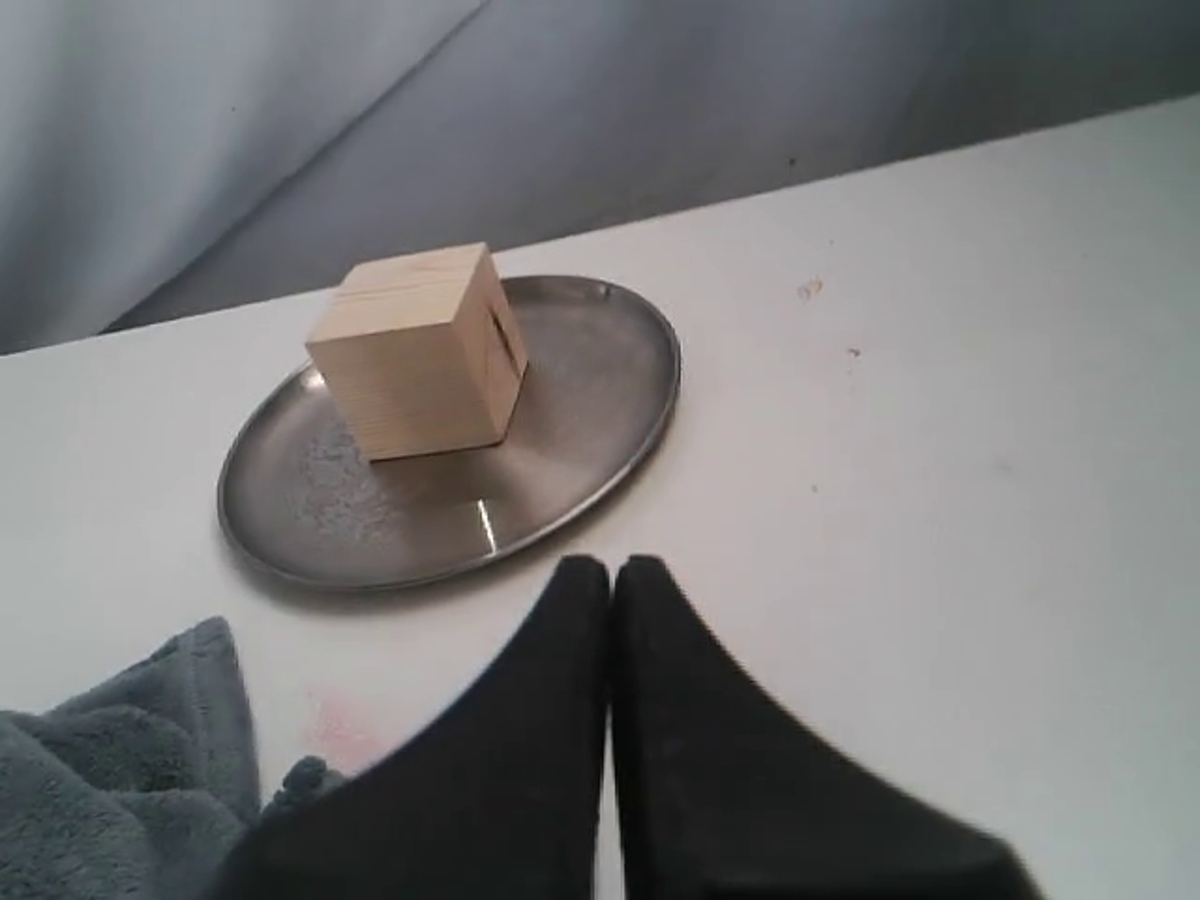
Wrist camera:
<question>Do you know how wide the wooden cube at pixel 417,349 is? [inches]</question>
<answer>Probably around 5 in.</answer>
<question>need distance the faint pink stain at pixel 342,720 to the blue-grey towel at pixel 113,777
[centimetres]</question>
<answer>The distance is about 9 cm.</answer>
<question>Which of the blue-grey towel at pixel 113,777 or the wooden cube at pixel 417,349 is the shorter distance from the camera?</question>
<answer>The blue-grey towel, I think.</answer>
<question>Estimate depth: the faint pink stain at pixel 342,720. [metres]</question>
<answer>The camera is 0.38 m from the faint pink stain at pixel 342,720.</answer>
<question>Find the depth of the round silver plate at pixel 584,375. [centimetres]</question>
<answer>52 cm.</answer>
